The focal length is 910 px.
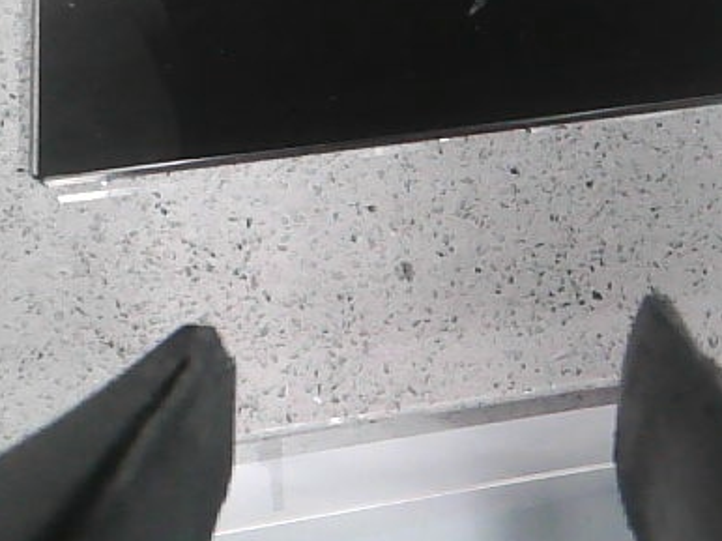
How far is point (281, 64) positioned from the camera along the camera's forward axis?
304 millimetres

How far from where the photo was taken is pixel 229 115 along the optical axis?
0.981 ft

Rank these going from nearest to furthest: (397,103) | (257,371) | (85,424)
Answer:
(85,424)
(257,371)
(397,103)

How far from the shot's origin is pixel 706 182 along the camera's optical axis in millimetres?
287

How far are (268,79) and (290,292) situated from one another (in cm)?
7.3

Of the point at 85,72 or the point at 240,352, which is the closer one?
the point at 240,352

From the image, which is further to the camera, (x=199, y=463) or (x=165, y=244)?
(x=165, y=244)

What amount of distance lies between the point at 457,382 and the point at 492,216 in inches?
2.12

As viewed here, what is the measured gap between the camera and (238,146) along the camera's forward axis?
29.5cm

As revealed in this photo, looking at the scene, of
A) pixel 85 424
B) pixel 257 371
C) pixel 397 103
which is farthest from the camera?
pixel 397 103

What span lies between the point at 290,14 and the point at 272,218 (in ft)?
0.24

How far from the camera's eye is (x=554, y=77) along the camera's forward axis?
0.30 meters

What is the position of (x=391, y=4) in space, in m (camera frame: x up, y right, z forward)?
(0.091, 0.010, 0.309)

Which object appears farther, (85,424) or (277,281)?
(277,281)

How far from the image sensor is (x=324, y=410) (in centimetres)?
27.1

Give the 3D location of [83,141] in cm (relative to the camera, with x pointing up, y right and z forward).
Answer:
(4.1, -8.7, 29.8)

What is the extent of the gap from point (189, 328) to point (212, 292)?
0.17m

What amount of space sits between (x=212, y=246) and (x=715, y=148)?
16.5cm

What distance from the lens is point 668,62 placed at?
0.30 m

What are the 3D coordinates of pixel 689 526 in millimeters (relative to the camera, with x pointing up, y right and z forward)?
(-27, 35, 97)

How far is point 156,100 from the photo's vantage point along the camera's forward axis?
302mm

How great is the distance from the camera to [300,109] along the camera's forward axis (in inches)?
11.75

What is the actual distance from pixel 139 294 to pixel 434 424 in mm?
96
